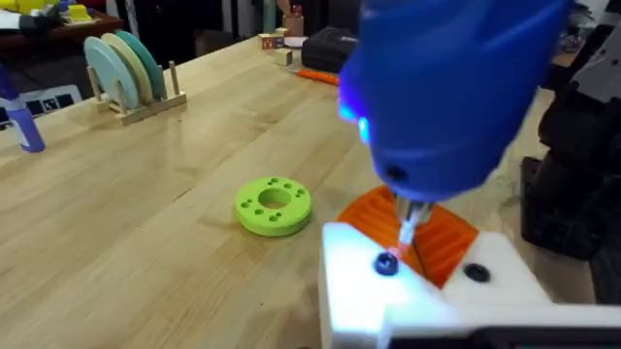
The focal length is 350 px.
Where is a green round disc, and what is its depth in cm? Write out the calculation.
Pixel: (273, 199)
Opposite edges: (235, 206), (310, 206)
Apparent size = 310 - 235 = 75 px
Real size ≈ 8.5 cm
Depth = focal length · real size / apparent size = 350 · 8.5 / 75 = 39.7 cm
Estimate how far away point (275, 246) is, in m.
0.376
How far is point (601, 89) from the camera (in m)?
0.339
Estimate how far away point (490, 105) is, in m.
0.074
